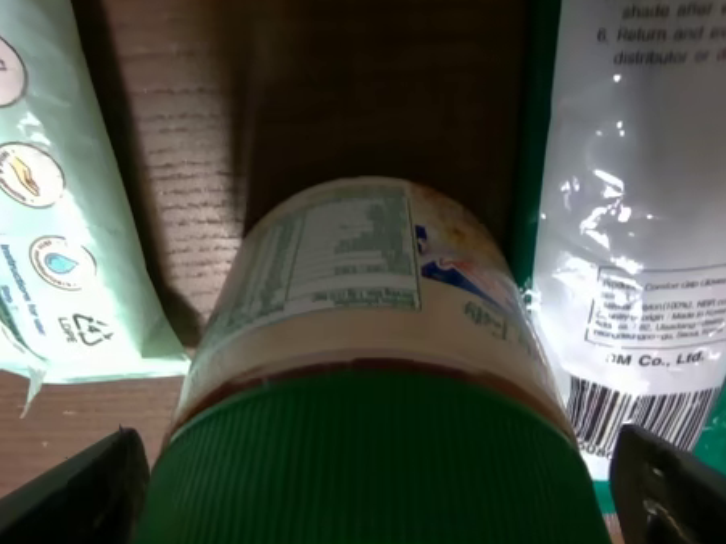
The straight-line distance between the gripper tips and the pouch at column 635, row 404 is three inches.
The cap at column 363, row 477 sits two inches from the camera.
